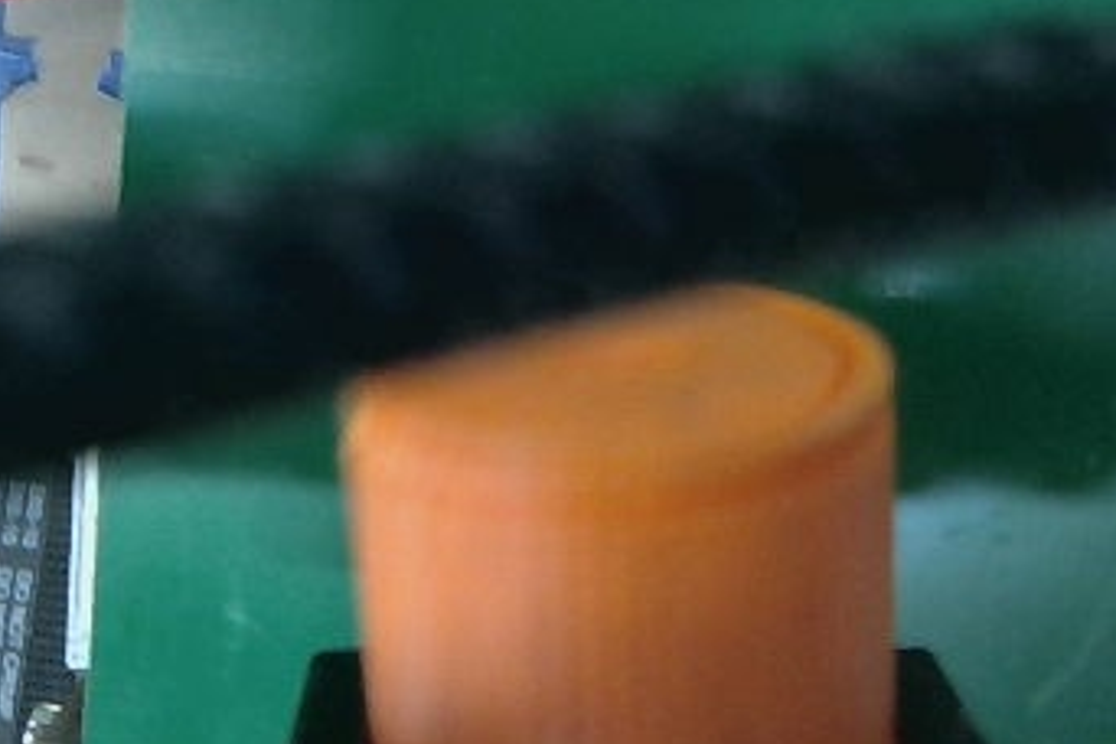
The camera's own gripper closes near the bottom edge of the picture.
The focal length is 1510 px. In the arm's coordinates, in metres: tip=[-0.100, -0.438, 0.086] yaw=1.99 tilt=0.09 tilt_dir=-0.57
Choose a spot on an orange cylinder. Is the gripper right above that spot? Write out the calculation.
Orange cylinder: pixel (624, 513)
Going straight down, the gripper lands at: (616, 734)
Gap right in the image ~ 0.002 m
Gap up in the image ~ 0.035 m
Image right, in the arm's axes = (cos(yaw), sin(yaw)) = (cos(1.99), sin(1.99)) = (-0.407, 0.913)
Image up, in the arm's axes = (-sin(yaw), cos(yaw)) = (-0.913, -0.407)
Move = gap right * image right + gap up * image up = 0.002 * (-0.407, 0.913) + 0.035 * (-0.913, -0.407) = (-0.033, -0.012) m
Goal = tip + move = (-0.100, -0.438) + (-0.033, -0.012) = (-0.133, -0.450) m
Distance to move = sqrt((-0.033)**2 + (-0.012)**2) = 0.035 m
Lined up (within 0.02 m)? 0.035 >= 0.02, so no
